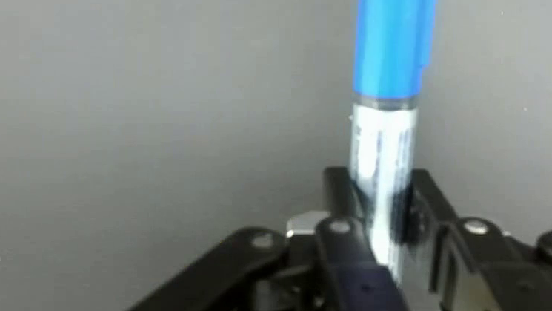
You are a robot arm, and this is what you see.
Please determine how far apart the surface at column 141, row 202 and the surface at column 146, row 125 are. [cm] Reply in plain English. It's about 4.8 centimetres.
Camera-to-surface at column 141, row 202 range in cm? Reply in plain English. 33.9 centimetres from the camera.
So which is further, the surface at column 279, row 280 or the surface at column 244, row 9? Reply in plain English. The surface at column 244, row 9 is deeper.
